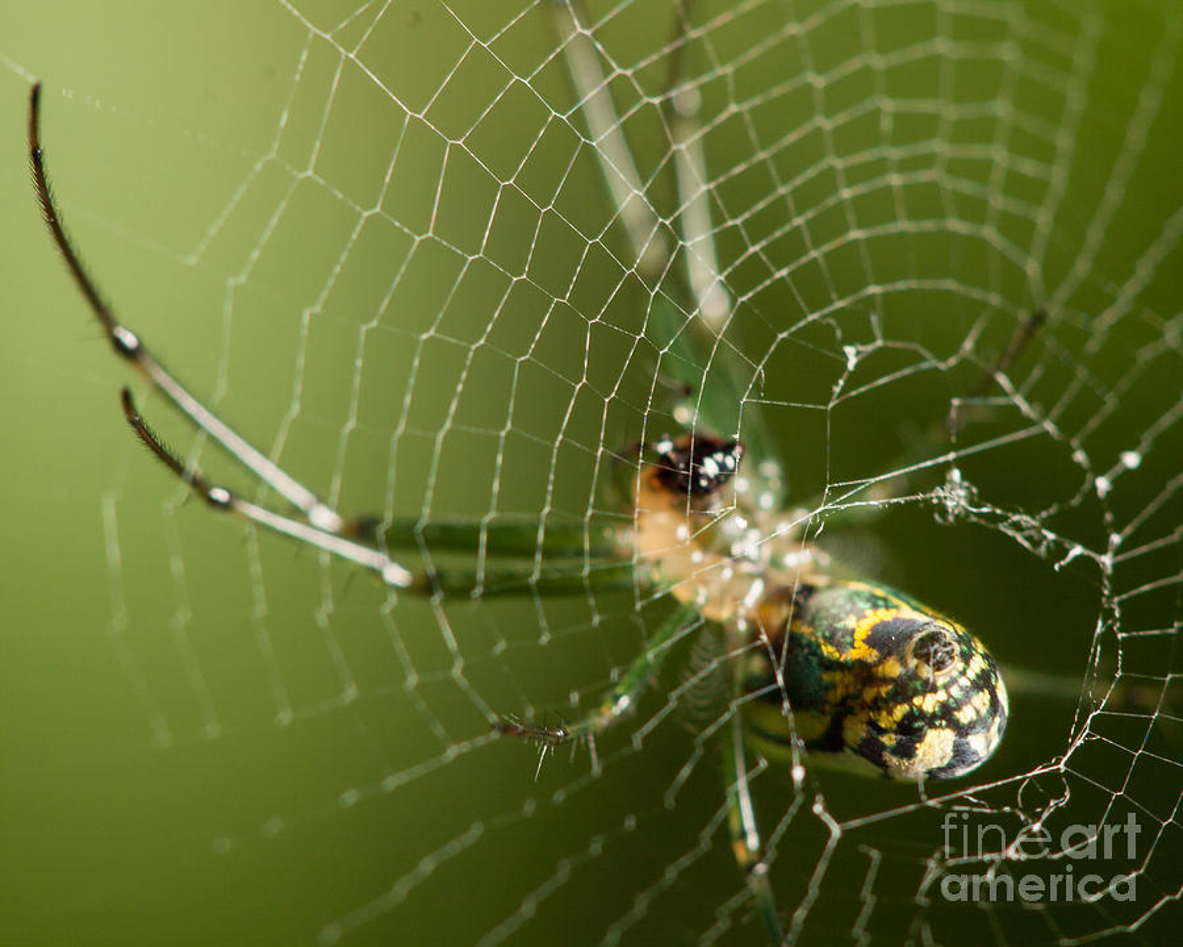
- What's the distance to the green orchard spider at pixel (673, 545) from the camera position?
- About 2.4 cm.
